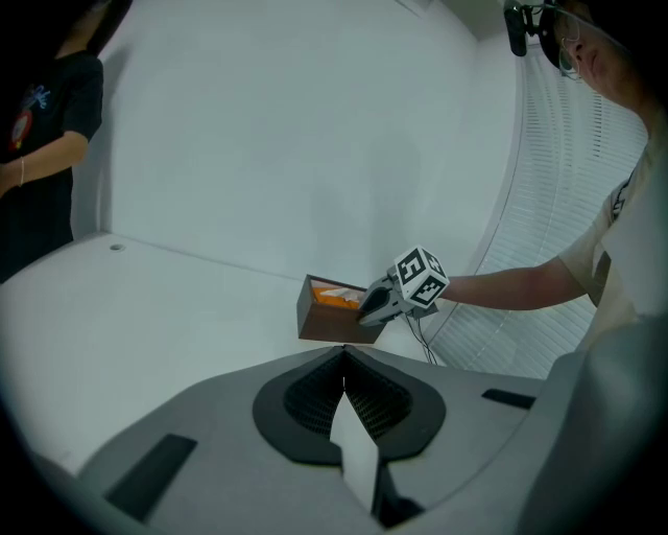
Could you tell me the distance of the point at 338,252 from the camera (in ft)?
1.904

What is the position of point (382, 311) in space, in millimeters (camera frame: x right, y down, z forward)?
(86, 87, 299)

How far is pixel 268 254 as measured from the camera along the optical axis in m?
0.494

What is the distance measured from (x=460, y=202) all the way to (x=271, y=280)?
873 mm

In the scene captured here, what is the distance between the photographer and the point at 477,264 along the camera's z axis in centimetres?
56.6

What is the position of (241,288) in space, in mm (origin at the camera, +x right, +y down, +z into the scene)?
(-287, 61, 419)

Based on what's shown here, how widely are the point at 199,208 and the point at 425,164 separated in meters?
0.804

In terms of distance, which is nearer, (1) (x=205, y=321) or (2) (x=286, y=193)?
(1) (x=205, y=321)

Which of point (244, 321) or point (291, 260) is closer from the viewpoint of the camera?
point (244, 321)

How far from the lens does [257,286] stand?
0.457m

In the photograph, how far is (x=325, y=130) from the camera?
0.375 meters

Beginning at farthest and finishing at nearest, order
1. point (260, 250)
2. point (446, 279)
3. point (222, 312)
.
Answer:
point (260, 250) > point (222, 312) > point (446, 279)

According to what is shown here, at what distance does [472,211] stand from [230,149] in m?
0.989

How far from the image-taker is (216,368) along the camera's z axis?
0.209m

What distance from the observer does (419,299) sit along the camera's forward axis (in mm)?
244

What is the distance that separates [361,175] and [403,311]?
1.444ft

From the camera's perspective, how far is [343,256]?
23.45 inches

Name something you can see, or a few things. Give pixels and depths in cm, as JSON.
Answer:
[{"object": "container", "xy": [321, 320], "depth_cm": 33.7}]
